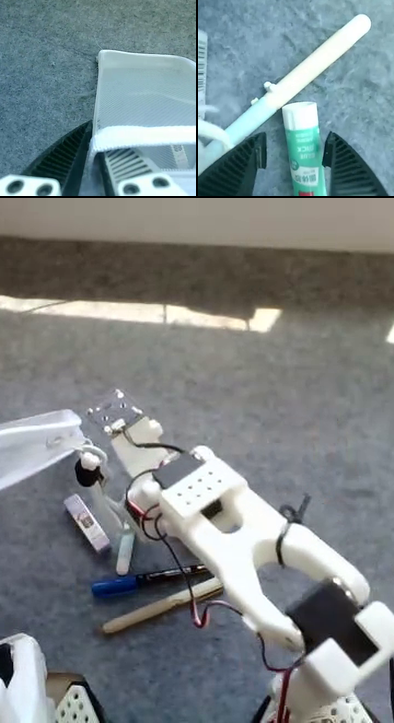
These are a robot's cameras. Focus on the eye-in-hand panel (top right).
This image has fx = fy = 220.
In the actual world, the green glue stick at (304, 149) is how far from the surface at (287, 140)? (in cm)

1.1 cm.

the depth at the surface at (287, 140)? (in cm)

12.8 cm.

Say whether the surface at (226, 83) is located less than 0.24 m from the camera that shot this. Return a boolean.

True

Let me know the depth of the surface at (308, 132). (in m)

0.122 m.

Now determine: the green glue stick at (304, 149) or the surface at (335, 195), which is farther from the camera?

The green glue stick at (304, 149).

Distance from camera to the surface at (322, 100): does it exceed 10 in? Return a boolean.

False

